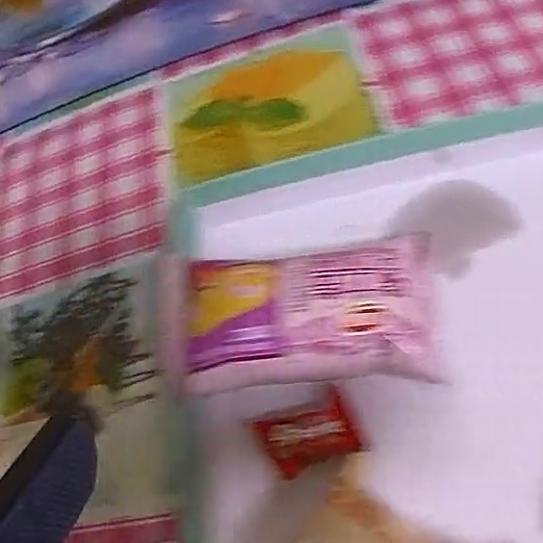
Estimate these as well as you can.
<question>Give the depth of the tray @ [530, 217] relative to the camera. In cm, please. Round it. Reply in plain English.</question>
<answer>The tray @ [530, 217] lies at roughly 24 cm from the camera.</answer>
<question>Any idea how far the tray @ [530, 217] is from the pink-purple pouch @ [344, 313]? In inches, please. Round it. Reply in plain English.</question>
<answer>Measured point to point, the tray @ [530, 217] and the pink-purple pouch @ [344, 313] are 4 in apart.</answer>
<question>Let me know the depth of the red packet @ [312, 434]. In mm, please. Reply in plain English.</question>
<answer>The distance between the lens and the red packet @ [312, 434] is 200 mm.</answer>
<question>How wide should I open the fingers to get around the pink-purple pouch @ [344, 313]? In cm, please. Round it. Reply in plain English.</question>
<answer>The true width of the pink-purple pouch @ [344, 313] is 4 cm.</answer>
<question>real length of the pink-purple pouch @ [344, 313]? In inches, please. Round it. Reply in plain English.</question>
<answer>At full length, the pink-purple pouch @ [344, 313] measures close to 4 in.</answer>
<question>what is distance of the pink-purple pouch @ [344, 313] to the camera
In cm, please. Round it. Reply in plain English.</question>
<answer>Looking through the camera, the pink-purple pouch @ [344, 313] is about 20 cm away.</answer>
